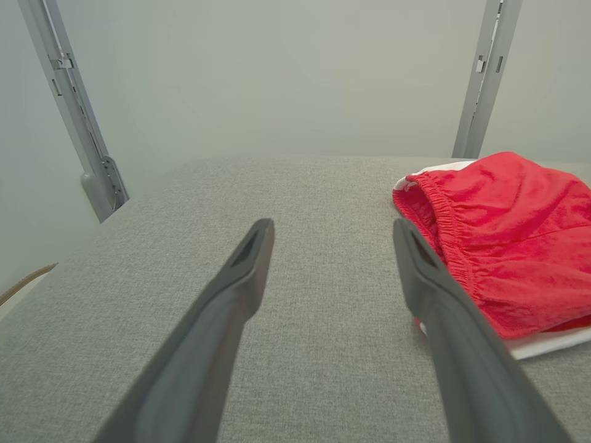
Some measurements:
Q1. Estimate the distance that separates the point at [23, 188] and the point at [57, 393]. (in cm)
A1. 58.2cm

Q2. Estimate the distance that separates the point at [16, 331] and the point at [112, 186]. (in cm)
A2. 75.8cm

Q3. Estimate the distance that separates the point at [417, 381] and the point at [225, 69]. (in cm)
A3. 75.9cm

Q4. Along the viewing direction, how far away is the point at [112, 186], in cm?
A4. 91.7cm

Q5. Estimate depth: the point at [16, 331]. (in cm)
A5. 25.3cm

